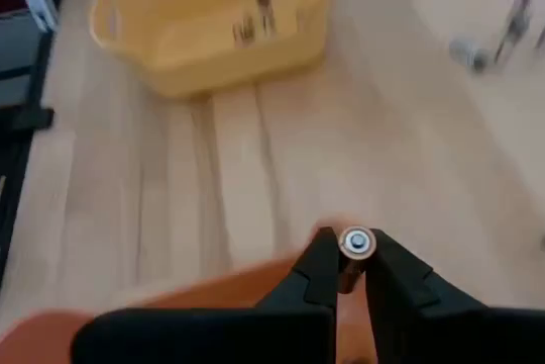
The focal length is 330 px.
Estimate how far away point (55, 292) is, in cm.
24.8
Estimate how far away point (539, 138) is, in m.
0.268
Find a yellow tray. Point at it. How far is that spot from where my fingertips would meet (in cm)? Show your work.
Where the fingertips would meet: pixel (353, 238), depth ≈ 10.9 cm
Yellow tray: pixel (186, 46), depth ≈ 36.0 cm
Ahead = object depth − fingertip depth = 36.0 − 10.9 = 25.1 cm
Right of the fingertips ≈ -16.1 cm
Down from the fingertips ≈ -16.9 cm
Distance = √(ahead² + right² + down²) = √(25.1² + (-16.1)² + (-16.9)²) = 34.3 cm
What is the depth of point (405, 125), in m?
0.287
